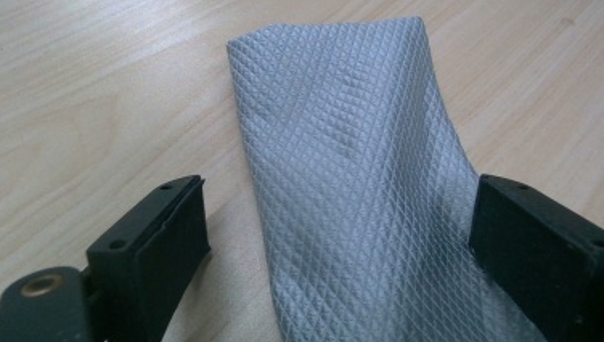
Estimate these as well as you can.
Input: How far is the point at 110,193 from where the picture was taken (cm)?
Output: 11.2
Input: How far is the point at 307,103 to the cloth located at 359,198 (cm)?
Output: 4.1
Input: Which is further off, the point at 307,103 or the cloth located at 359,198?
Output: point at 307,103
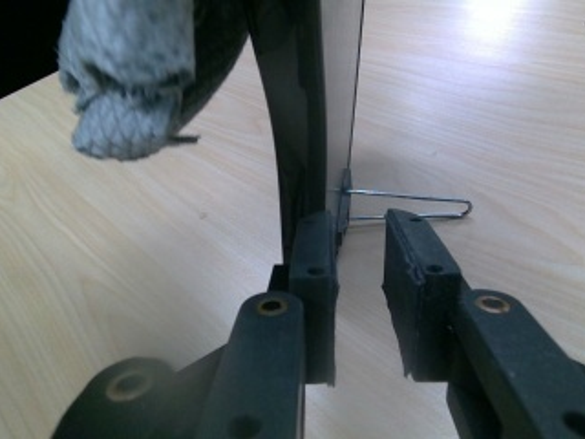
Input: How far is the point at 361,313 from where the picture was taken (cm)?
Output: 19.6
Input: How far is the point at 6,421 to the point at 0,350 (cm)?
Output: 4.7
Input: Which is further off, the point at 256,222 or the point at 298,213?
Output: point at 256,222
